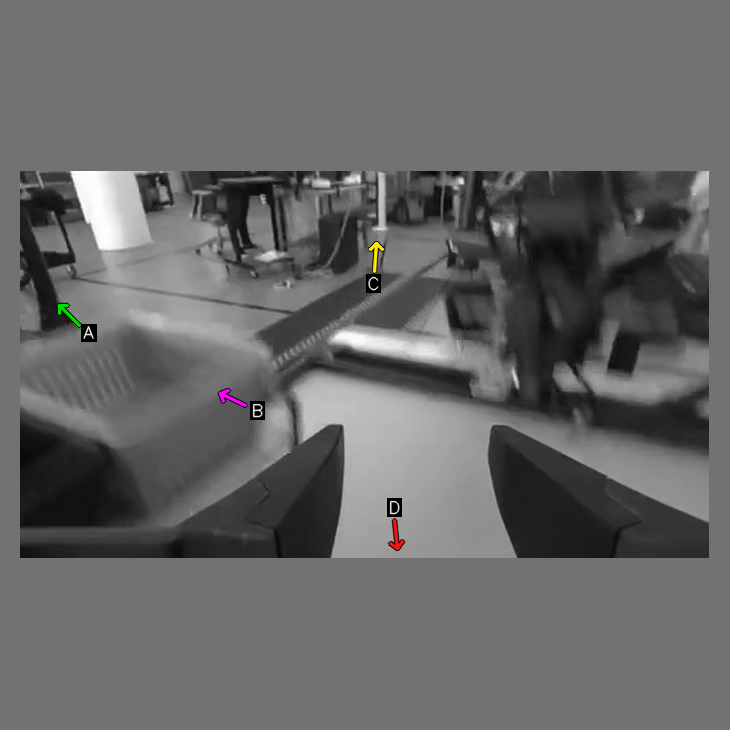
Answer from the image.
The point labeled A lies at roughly 109.5 in from the camera.
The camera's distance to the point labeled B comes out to 10.0 in.
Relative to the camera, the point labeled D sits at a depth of 15.2 in.
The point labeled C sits 201.1 in from the camera.
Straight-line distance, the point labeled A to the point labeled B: 125.6 in.
